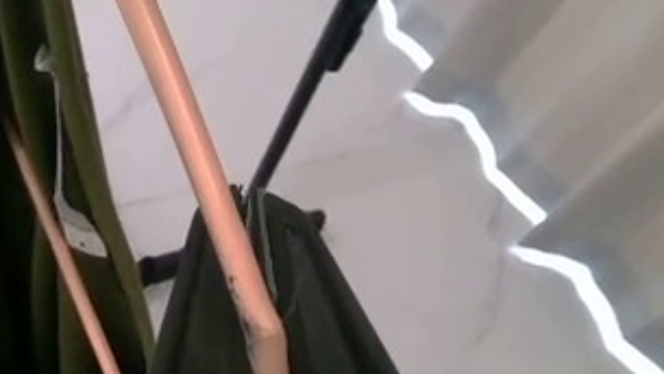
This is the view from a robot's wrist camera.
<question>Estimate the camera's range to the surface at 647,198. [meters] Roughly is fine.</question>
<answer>I'd estimate 1.36 m.</answer>
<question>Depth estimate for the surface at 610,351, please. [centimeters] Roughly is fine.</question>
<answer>142 cm, roughly.</answer>
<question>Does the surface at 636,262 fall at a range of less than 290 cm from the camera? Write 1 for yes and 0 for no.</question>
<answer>1</answer>
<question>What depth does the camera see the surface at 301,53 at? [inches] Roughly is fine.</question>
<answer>It's about 64 in away.</answer>
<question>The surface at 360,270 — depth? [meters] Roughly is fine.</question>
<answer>1.33 m or so.</answer>
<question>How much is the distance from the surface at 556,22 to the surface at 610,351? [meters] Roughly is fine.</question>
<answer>Approximately 0.63 m.</answer>
